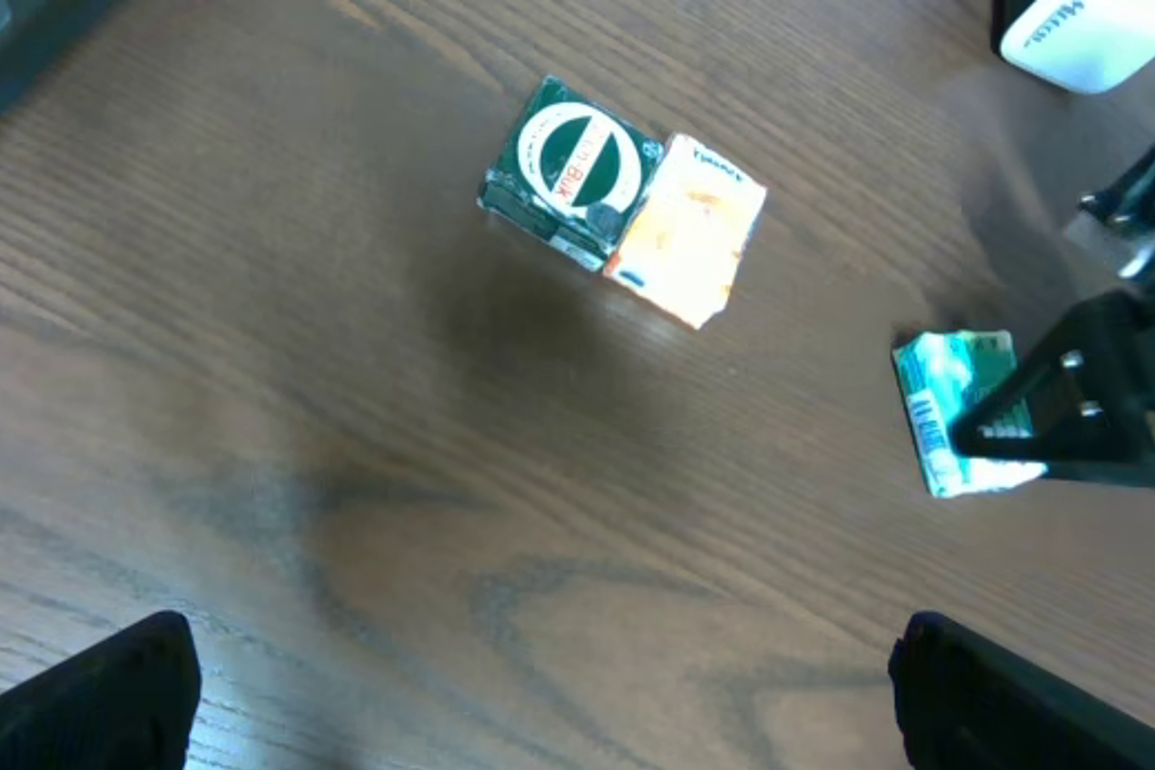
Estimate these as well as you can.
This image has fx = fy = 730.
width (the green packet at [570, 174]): 62 mm
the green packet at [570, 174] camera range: 306 mm
